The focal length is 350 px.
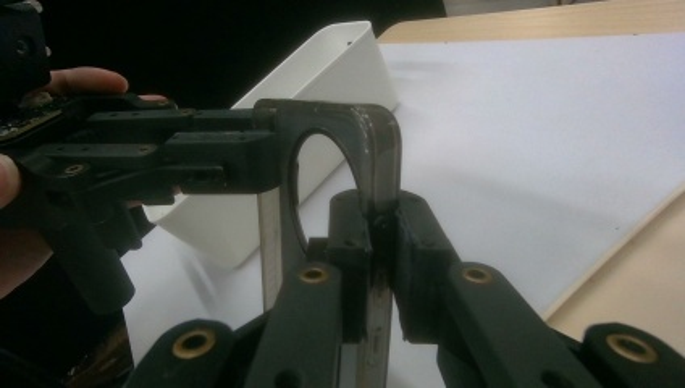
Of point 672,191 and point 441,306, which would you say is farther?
point 672,191

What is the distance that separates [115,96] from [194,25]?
676 mm

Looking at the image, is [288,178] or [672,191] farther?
[672,191]

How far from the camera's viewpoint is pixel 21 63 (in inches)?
6.40

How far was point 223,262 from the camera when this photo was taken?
0.334 m

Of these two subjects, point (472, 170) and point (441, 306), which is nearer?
point (441, 306)

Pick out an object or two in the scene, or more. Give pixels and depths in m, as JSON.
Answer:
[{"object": "long white bin", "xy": [323, 80], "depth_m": 0.328}]

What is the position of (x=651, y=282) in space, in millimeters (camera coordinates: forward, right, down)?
(177, 157, 45)

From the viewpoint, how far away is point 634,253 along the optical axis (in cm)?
18.8

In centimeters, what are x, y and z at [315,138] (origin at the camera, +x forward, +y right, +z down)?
(33.9, -2.5, -5.3)

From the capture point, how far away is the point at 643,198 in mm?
206

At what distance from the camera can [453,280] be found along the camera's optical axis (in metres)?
0.068

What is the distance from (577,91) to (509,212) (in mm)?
130

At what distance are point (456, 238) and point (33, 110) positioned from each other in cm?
24.8

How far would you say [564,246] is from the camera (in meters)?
0.210

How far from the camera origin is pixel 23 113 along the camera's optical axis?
0.505 ft

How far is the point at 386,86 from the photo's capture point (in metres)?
0.376

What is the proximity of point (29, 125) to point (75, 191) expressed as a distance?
0.180ft
